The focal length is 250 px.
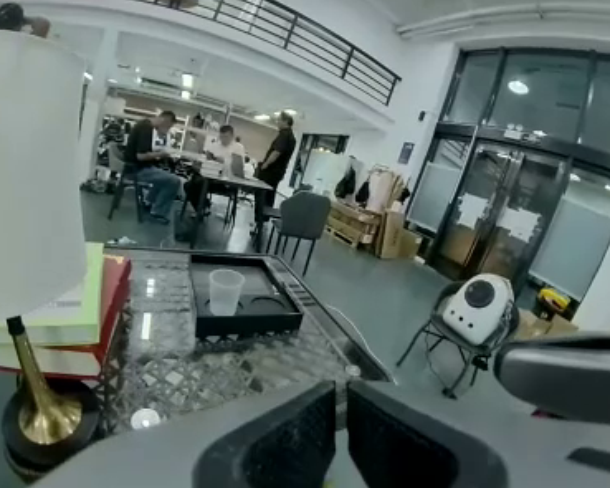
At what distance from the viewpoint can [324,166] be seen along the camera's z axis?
615.1 cm

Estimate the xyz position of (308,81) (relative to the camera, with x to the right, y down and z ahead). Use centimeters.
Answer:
(1.2, -292.4, 411.3)

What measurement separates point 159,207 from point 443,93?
17.619 feet

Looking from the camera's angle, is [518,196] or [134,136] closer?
[134,136]

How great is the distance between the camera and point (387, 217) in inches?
150.37

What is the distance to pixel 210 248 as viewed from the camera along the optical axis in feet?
7.954

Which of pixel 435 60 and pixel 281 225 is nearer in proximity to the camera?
pixel 281 225

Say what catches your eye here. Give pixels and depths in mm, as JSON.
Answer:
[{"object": "cup", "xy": [228, 293], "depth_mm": 451}]

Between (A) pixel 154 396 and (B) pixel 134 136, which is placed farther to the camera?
(B) pixel 134 136

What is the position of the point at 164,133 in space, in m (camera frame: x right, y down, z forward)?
(-1.609, -1.267, 2.588)

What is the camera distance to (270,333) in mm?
507

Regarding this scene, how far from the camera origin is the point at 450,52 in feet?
12.812

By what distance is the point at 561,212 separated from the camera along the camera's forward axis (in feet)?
8.283

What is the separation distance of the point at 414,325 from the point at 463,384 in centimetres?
73.9

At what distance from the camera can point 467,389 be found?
133.1 cm

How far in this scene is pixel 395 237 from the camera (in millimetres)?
4017

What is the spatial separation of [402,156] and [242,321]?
518.9 centimetres

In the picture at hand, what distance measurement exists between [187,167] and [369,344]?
12.258 ft
